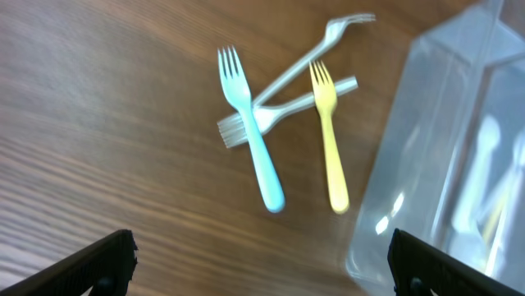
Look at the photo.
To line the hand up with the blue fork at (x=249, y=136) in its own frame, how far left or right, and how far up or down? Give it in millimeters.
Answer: Left by 12mm, down by 28mm.
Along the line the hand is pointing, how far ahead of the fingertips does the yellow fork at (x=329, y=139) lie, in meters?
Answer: Around 0.185m.
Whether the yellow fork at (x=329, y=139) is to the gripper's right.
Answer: Yes.
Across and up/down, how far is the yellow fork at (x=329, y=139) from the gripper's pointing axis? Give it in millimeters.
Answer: Right by 70mm, down by 42mm.
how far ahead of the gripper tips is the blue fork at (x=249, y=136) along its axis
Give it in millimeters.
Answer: Around 161mm.
